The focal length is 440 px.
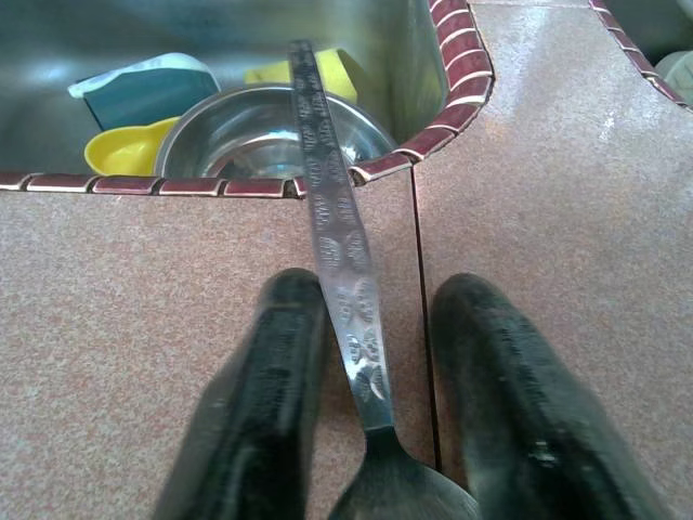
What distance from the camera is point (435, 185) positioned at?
0.431 feet

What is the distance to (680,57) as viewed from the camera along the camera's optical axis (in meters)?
0.365

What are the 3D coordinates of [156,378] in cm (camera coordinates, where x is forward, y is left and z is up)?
(9.4, 4.1, -2.6)

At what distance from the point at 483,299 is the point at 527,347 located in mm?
20

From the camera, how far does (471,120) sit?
152 mm

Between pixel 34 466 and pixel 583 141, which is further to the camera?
pixel 583 141

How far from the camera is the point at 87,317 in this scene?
0.334 feet

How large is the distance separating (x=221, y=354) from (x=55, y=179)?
8.3cm

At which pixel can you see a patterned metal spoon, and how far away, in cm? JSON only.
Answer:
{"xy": [335, 237], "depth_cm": 10.1}

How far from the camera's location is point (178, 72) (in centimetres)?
32.5

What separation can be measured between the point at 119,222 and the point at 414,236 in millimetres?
82

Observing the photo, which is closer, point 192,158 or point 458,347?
point 458,347

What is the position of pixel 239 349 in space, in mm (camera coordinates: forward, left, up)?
(77, 19, -16)

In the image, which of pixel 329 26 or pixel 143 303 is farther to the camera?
pixel 329 26

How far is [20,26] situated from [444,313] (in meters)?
0.469

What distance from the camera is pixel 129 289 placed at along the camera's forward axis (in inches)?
4.20

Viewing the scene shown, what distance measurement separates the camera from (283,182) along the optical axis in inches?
5.15

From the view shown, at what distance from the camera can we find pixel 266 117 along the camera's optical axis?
0.276 metres
